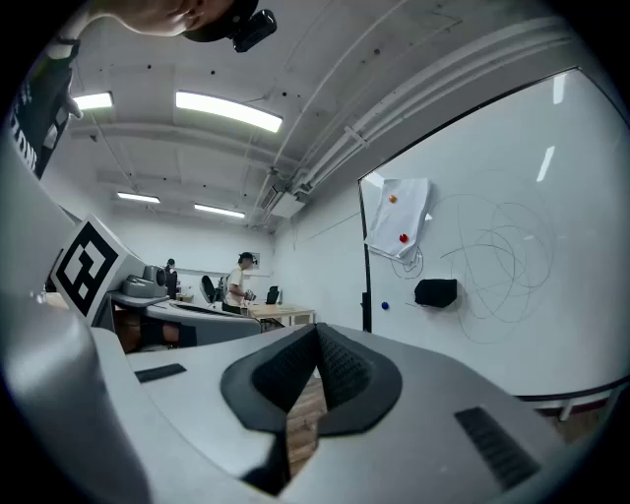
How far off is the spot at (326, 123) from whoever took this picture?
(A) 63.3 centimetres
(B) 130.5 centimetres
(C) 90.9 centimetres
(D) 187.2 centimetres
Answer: D
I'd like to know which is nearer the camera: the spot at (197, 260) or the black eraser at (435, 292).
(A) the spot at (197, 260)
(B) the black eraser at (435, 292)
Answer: B
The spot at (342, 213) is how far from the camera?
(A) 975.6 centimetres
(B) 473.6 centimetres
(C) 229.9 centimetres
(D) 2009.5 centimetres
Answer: C
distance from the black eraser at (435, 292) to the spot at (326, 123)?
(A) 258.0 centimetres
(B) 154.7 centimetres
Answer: A
